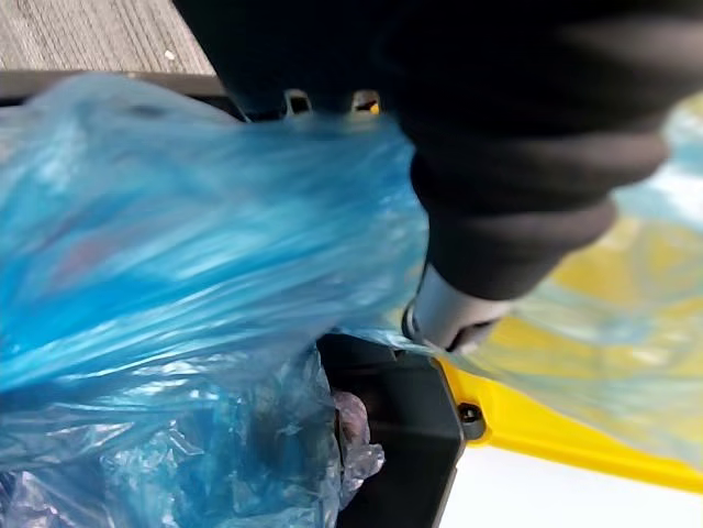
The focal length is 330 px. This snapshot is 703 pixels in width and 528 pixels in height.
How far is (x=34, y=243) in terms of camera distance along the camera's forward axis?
0.375 ft

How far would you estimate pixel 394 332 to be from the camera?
0.493ft

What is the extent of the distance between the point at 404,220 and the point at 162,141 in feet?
0.273

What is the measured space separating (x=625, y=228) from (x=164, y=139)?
0.674 feet

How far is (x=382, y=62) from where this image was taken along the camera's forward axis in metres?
0.060

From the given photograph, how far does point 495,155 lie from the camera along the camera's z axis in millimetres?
53

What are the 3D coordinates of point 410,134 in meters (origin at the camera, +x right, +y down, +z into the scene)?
(0.009, -0.026, 0.063)

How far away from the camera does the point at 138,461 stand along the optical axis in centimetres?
17.2

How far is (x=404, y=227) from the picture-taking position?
0.120m

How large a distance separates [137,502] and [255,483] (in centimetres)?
6.3

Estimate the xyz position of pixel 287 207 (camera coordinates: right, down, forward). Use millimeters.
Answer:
(-25, -22, 112)

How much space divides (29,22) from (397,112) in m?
0.624

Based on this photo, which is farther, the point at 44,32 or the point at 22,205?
the point at 44,32

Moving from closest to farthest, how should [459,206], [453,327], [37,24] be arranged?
[459,206] < [453,327] < [37,24]

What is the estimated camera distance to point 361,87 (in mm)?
74

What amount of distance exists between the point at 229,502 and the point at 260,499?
18 mm

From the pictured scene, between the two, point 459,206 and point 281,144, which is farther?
point 281,144

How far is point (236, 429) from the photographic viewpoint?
8.24 inches

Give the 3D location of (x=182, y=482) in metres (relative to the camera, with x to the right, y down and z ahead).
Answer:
(-0.099, 0.115, 0.184)

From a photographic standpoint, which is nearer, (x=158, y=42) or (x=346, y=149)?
(x=346, y=149)

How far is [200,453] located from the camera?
7.57 inches

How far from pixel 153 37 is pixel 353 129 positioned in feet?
2.079

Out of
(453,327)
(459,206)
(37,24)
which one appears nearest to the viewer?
(459,206)
